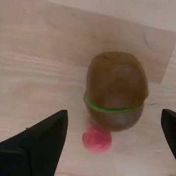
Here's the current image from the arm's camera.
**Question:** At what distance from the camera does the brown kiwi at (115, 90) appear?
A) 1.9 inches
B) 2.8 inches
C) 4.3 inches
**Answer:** C) 4.3 inches

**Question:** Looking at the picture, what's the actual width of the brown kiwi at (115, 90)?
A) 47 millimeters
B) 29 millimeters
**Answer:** A) 47 millimeters

